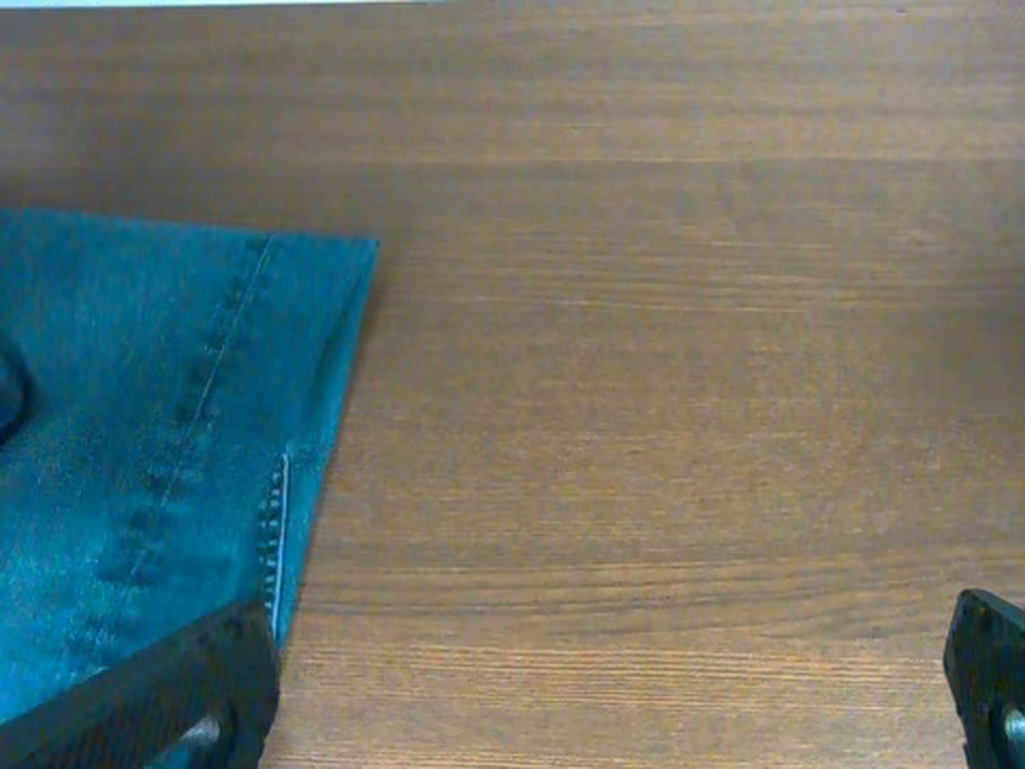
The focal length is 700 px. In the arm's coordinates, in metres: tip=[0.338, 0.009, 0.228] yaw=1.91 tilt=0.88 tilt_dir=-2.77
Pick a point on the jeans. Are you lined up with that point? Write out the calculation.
Jeans: at (142, 353)
Going straight down, the gripper lands at: (635, 677)
Gap right in the image ≈ -0.238 m
Gap up in the image ≈ 0.142 m
Image right, in the arm's axes = (cos(yaw), sin(yaw)) = (cos(1.91), sin(1.91)) = (-0.333, 0.943)
Image up, in the arm's axes = (-sin(yaw), cos(yaw)) = (-0.943, -0.333)
Move = gap right × image right + gap up × image up = -0.238 × (-0.333, 0.943) + 0.142 × (-0.943, -0.333) = (-0.055, -0.272) m
New position = tip + move = (0.338, 0.009) + (-0.055, -0.272) = (0.283, -0.263) m
Distance to move = √((-0.055)² + (-0.272)²) = 0.278 m
Lined up (within 0.02 m)? 0.278 ≥ 0.02, so no
